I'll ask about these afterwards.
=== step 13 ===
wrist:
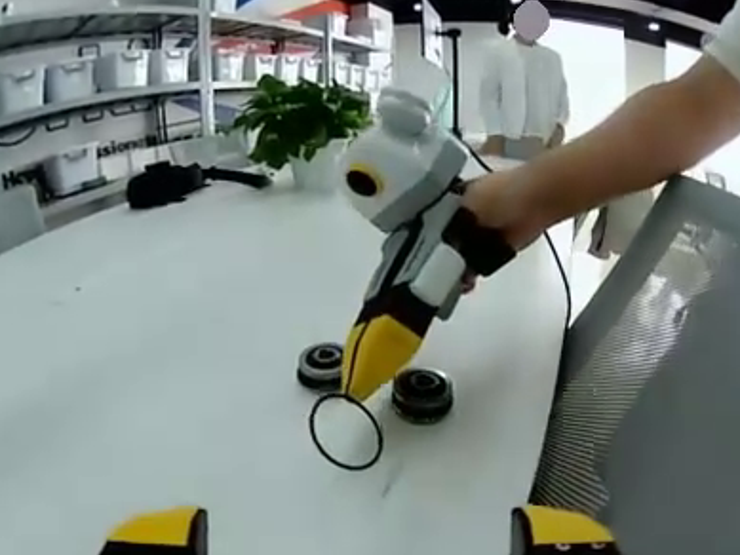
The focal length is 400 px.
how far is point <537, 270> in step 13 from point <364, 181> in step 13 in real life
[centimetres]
33.1 cm

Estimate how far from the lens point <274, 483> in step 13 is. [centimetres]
20.6 cm

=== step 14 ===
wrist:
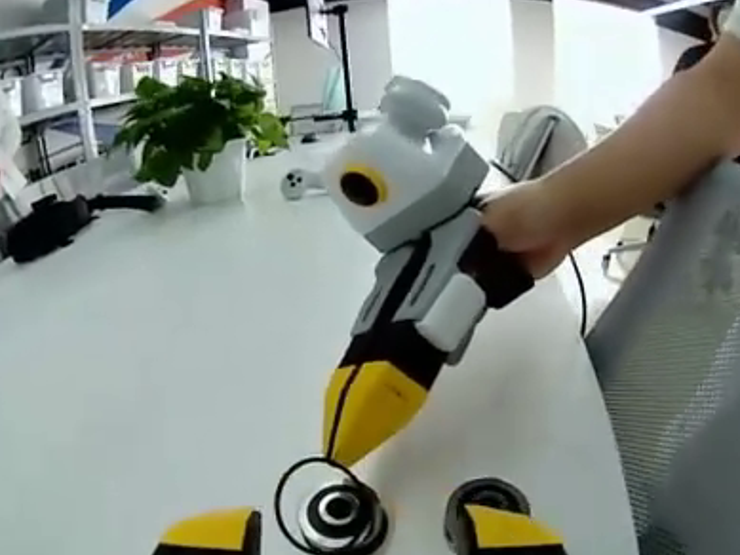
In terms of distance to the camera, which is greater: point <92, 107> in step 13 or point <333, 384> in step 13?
Point <92, 107> in step 13

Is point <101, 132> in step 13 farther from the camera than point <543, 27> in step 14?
No

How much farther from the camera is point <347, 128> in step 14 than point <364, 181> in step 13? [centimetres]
181.1 cm

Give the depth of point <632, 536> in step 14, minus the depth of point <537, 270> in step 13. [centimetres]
-35.2 cm

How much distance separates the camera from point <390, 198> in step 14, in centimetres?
20.6 cm

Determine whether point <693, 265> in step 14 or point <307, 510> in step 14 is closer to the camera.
Point <307, 510> in step 14

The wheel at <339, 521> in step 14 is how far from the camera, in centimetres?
15.9 cm

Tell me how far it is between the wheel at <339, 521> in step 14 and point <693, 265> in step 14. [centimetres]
29.3 cm

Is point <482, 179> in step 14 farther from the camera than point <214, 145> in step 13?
No

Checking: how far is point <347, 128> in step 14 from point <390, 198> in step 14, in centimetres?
201.9 cm

